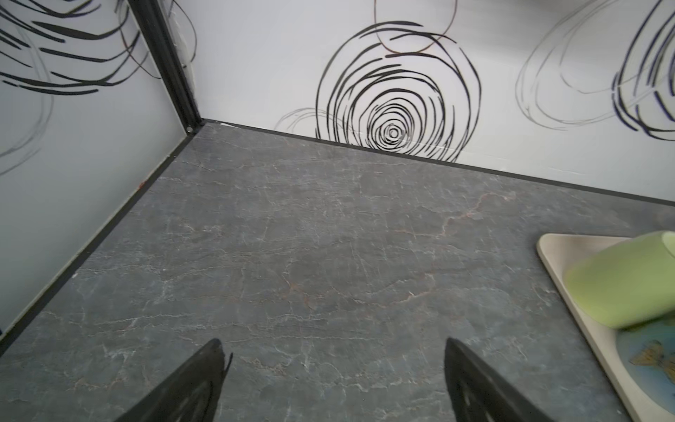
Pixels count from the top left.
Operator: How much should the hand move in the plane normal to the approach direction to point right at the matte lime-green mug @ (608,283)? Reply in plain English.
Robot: In the gripper's own frame, pointing the fingers straight at the matte lime-green mug @ (608,283) calls for a shift of 32.7 centimeters to the right and 10.9 centimeters down.
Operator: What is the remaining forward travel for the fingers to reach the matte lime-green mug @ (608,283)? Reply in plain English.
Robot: Projected onto the approach axis, the distance from the fingertips to the matte lime-green mug @ (608,283) comes to 15.3 centimeters.
